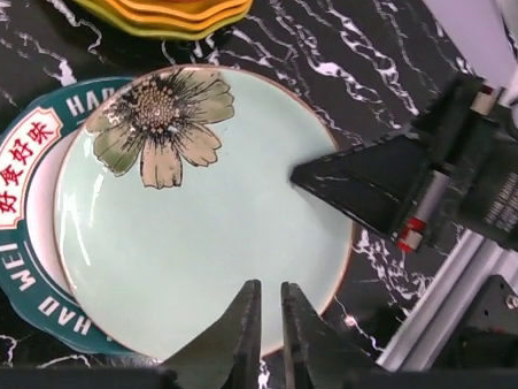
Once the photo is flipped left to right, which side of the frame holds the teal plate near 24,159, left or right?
right

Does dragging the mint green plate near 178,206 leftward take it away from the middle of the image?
yes

